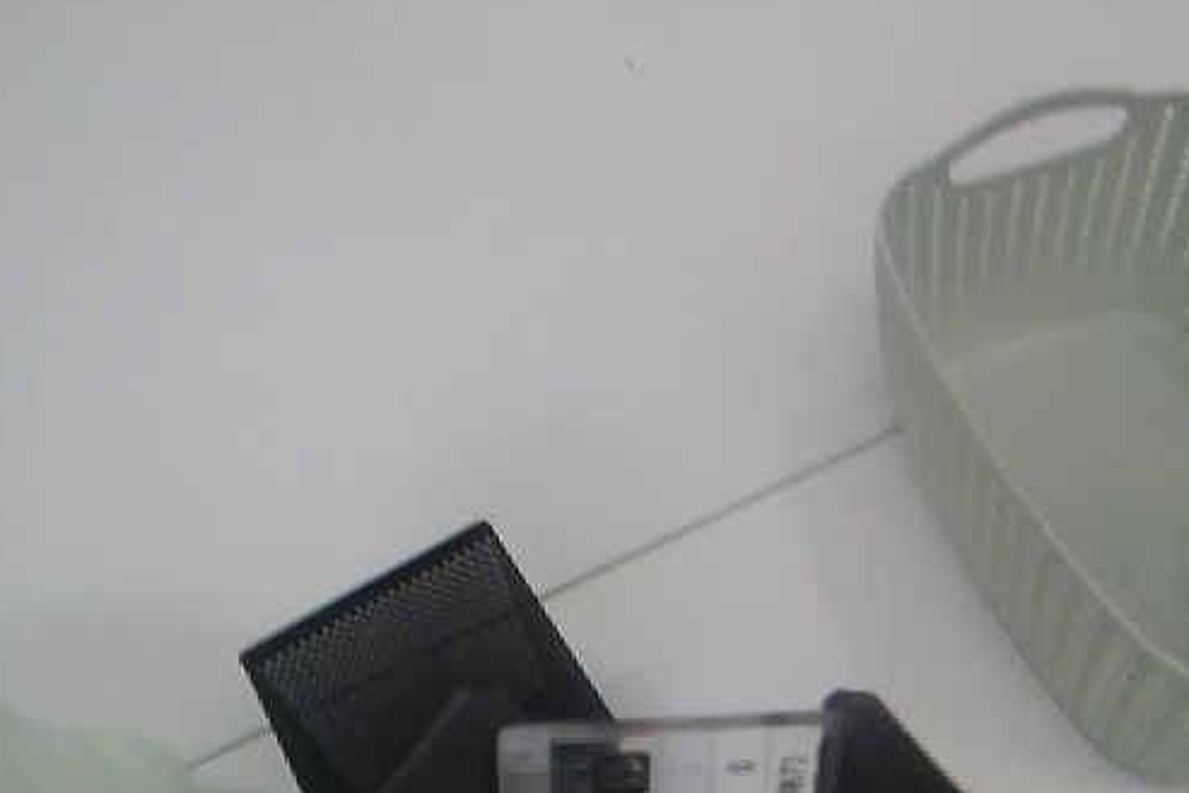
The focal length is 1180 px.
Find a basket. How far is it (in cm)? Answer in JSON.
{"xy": [1033, 531], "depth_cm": 32.2}
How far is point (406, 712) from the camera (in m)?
0.346
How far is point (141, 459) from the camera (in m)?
0.472
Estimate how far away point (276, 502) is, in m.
0.454
